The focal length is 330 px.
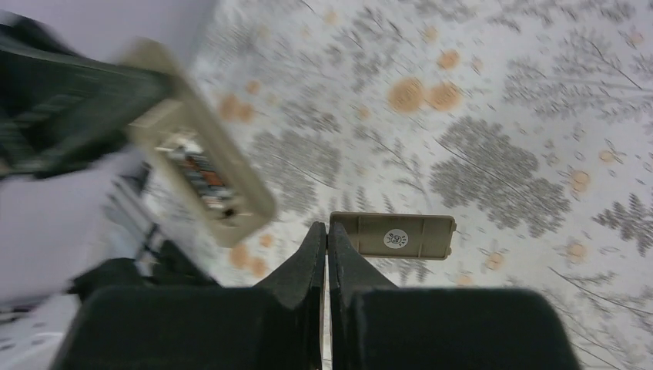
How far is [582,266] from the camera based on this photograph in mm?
268

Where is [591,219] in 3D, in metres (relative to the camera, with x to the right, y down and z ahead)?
(0.213, 0.025, 0.268)

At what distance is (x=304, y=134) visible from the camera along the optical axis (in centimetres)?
42.6

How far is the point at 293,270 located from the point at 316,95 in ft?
1.183

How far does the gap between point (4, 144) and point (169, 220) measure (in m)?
0.403

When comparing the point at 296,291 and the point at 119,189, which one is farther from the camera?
the point at 119,189

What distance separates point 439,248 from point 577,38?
263mm

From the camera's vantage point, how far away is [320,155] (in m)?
0.410

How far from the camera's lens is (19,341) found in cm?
34.1

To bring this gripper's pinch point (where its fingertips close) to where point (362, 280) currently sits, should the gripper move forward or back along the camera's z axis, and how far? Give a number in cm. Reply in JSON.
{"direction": "back", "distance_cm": 6.6}

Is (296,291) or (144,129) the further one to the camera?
(144,129)

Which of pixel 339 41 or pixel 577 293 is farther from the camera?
pixel 339 41

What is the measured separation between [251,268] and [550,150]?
0.367 metres

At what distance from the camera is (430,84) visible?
348 mm

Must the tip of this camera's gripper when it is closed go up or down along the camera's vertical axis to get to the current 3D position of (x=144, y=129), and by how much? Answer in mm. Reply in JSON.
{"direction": "up", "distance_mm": 53}

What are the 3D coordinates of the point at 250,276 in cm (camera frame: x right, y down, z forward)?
(-10.7, 11.8, 45.0)

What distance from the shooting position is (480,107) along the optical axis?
32.0cm

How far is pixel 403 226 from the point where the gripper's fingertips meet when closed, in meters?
0.034

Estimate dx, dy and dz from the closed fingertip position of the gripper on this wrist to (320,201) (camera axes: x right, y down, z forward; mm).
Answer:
(-10, -3, 254)

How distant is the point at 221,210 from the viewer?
0.205 metres

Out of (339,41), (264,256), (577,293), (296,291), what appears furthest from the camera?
(264,256)

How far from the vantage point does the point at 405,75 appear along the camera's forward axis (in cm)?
36.3

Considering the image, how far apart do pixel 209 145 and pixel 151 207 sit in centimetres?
45.9

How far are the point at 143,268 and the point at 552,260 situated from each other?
567 mm

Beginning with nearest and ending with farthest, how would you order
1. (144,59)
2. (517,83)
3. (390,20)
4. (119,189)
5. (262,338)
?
(262,338)
(144,59)
(517,83)
(390,20)
(119,189)

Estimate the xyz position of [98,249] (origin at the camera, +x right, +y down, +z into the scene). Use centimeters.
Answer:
(-46.4, 12.1, 66.1)

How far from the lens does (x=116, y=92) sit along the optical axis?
0.587ft
